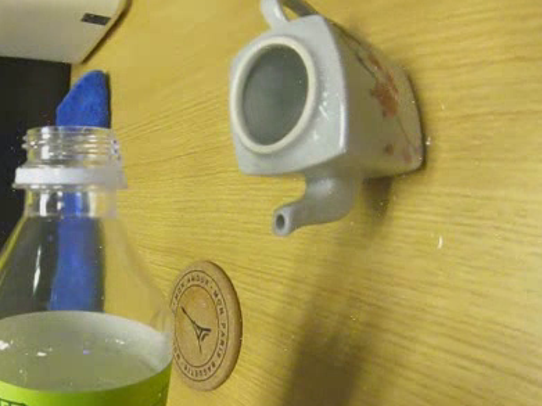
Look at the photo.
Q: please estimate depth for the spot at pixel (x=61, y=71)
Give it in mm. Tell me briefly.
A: 563 mm, roughly.
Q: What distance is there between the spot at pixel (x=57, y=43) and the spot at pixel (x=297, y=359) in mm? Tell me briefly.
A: It's about 452 mm.
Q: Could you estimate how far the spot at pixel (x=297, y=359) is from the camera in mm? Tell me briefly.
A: About 221 mm from the camera.
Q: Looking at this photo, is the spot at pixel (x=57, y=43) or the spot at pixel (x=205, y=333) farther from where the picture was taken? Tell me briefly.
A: I think the spot at pixel (x=57, y=43).
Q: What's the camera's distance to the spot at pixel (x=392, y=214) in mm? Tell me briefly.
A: Estimated at 191 mm.
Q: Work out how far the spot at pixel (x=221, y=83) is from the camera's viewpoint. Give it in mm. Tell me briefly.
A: The spot at pixel (x=221, y=83) sits about 306 mm away.
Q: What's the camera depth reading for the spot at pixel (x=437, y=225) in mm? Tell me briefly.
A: It's roughly 173 mm from the lens.
